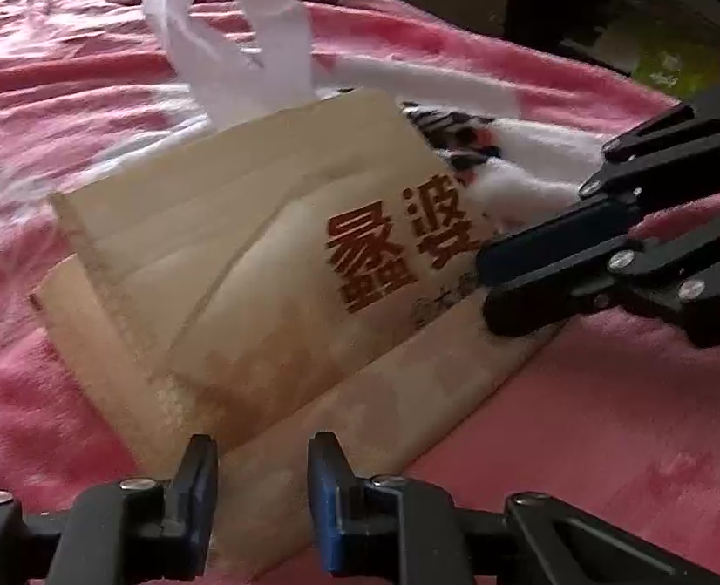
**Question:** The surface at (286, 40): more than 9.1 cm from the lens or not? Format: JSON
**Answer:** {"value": true}

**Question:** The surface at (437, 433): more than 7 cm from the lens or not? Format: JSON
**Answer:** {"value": true}

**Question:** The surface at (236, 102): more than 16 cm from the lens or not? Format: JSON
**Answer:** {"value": true}

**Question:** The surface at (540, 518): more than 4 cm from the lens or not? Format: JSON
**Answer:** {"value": true}

